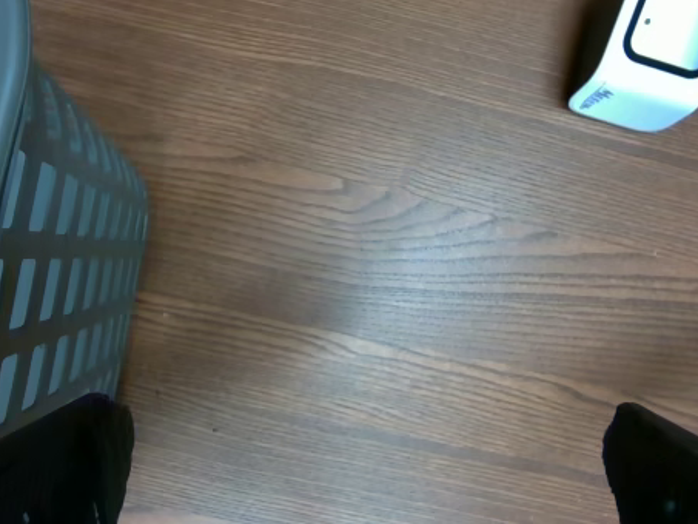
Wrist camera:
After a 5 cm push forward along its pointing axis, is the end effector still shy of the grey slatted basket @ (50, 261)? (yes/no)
yes
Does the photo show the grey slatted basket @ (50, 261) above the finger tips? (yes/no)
Yes.
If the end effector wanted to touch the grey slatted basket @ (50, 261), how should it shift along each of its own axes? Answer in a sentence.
Measured from the fingertips in gripper coordinates, the grey slatted basket @ (50, 261) lies 5.0 in left, 0.9 in down and 4.3 in forward.
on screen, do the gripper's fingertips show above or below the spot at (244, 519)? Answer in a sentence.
The gripper's fingertips appear above the spot at (244, 519) in the picture.
